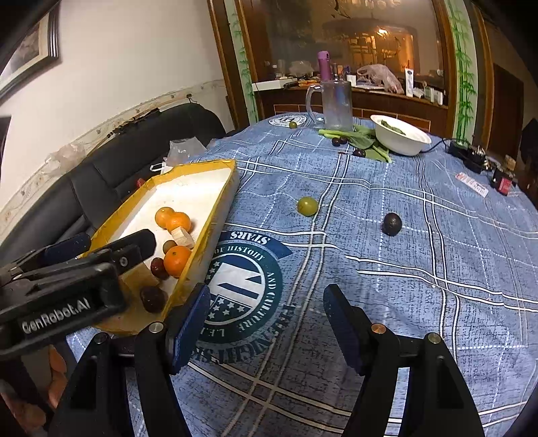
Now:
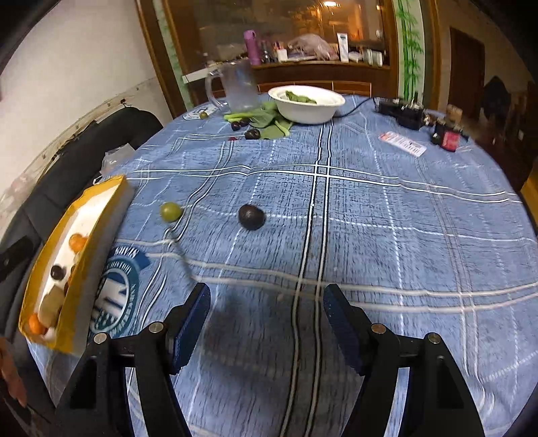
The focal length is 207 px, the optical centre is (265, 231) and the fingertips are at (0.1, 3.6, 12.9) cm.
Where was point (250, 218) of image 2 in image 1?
[394, 225]
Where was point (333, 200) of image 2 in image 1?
[440, 222]
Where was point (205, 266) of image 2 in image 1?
[360, 260]
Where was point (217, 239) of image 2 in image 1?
[365, 238]
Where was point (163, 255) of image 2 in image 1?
[313, 246]
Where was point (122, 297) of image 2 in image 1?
[255, 285]
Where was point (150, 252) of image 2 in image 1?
[288, 242]
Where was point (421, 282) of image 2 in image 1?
[498, 287]
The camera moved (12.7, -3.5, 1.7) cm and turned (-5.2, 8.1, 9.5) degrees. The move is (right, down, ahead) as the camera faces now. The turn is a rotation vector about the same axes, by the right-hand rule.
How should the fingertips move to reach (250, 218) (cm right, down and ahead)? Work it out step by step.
Match in image 1: (394, 225)
Lens distortion: too large to triangulate
Depth ≈ 19.8 cm
Right of the camera = (x - centre x) * depth / focal length = (250 - 265) * 19.8 / 207 = -1.4 cm
Down from the camera = (y - centre y) * depth / focal length = (218 - 231) * 19.8 / 207 = -1.2 cm
From the fingertips = (right, down, depth) - fingertips = (-1.4, -1.2, 19.8) - (0.1, 3.6, 12.9) = (-1.5, -4.8, 6.9) cm
Would closing now pinch that exact spot? no
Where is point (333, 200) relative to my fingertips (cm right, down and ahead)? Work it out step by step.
Match in image 1: (440, 222)
Lens distortion: too large to triangulate
Depth ≈ 21.7 cm
Right of the camera ≈ 7.5 cm
Down from the camera ≈ -3.4 cm
From the fingertips = (right, down, depth) - fingertips = (7.5, -3.4, 21.7) - (0.1, 3.6, 12.9) = (7.4, -7.0, 8.8) cm
Would closing now pinch that exact spot? no
